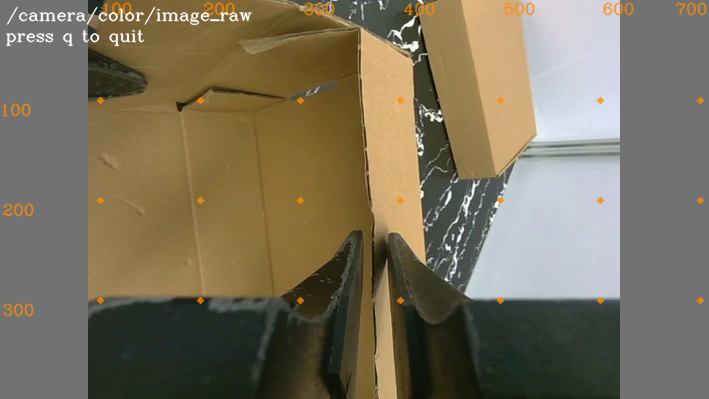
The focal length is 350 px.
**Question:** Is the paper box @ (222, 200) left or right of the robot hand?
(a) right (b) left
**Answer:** (b)

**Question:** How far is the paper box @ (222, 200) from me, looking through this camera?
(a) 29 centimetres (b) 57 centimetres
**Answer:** (a)

